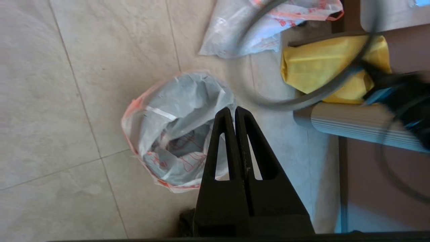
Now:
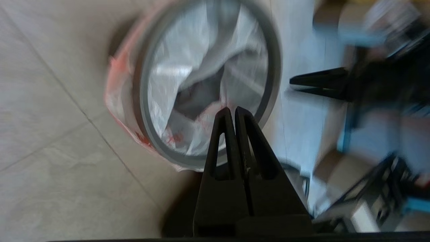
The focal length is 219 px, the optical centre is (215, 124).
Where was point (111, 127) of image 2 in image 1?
[115, 167]
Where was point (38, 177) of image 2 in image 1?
[47, 194]
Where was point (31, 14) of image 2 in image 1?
[90, 83]
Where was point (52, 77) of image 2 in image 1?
[87, 122]
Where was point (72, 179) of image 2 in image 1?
[70, 204]
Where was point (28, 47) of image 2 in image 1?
[80, 101]
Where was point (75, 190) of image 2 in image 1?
[69, 215]
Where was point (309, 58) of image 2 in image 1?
[292, 143]
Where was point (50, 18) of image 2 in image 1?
[100, 86]
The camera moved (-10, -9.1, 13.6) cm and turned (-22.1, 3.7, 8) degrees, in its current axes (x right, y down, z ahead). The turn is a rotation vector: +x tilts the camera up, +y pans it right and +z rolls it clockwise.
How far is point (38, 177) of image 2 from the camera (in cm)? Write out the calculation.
In image 1: (47, 194)
Lens distortion: small
Corrected for the turn = (47, 194) rotated by (22.1, -3.7, -8) degrees = (41, 132)
Shift in y = 132 − 177 = -45 px
Pixels from centre = 132 − 124 = 8 px
Depth = (focal length × move down − pixels from centre × move ahead) / shift = (219 × (-9.1) − 8 × 13.6) / (-45) = (-1992.9 − 108.8) / (-45) = -2101.7 / (-45) = 46.7 cm
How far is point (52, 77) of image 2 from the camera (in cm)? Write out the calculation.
In image 1: (87, 122)
Lens distortion: small
Corrected for the turn = (87, 122) rotated by (22.1, -3.7, -8) degrees = (52, 53)
Shift in y = 53 − 77 = -24 px
Pixels from centre = 53 − 124 = -71 px
Depth = (focal length × move down − pixels from centre × move ahead) / shift = (219 × (-9.1) − (-71) × 13.6) / (-24) = (-1992.9 − (-965.6)) / (-24) = -1027.3 / (-24) = 42.8 cm
